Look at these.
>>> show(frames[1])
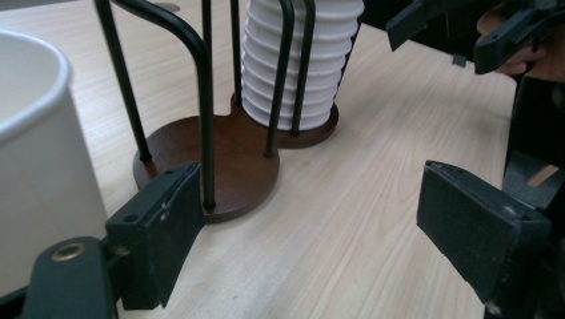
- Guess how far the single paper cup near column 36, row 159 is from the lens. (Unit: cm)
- Somewhere near 9.4 cm.
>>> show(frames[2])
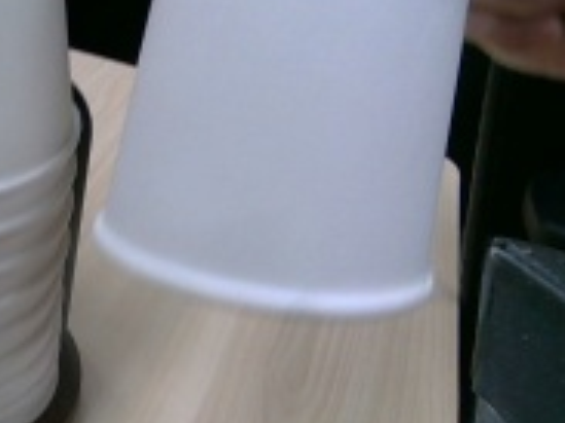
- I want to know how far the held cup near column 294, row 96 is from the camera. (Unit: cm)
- 13.1 cm or so.
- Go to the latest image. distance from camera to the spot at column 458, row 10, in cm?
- 14.5 cm.
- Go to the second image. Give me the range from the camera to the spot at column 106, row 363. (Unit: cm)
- I'd estimate 28.8 cm.
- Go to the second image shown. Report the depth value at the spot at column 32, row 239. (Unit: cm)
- The depth is 19.0 cm.
